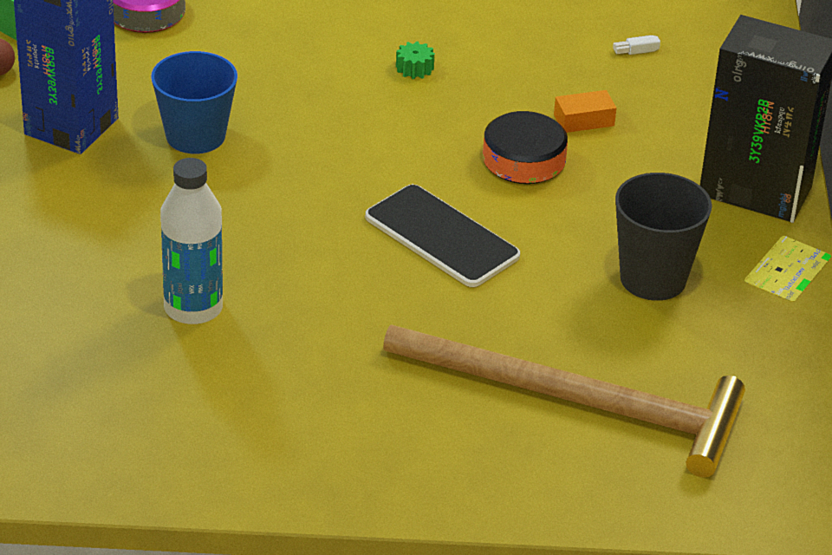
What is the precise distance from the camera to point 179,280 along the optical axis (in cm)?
224.6

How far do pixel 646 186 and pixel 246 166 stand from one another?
1.360 feet

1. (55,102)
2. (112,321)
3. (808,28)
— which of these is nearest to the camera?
(112,321)

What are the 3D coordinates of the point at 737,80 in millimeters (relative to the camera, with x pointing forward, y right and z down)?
(2357, 310, -190)

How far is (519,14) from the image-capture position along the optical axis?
269.5 cm

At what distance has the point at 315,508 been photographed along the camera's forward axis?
2.101 metres

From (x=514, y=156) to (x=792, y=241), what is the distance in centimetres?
28.8

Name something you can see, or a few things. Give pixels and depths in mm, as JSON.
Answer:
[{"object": "cup", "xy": [659, 232], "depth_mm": 2261}, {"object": "hammer", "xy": [588, 391], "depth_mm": 2197}]

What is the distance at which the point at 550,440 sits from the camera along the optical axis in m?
2.178

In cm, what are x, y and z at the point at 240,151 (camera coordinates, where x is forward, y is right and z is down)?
(248.4, -17.8, -12.8)

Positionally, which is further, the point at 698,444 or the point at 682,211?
the point at 682,211

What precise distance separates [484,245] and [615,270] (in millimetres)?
130

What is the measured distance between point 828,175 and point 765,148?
1.515 ft

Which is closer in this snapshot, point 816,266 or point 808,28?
point 816,266

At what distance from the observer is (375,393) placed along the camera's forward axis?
2216 millimetres

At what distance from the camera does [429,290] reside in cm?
232.9

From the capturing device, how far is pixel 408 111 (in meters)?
2.548

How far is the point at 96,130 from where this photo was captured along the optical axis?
97.72 inches
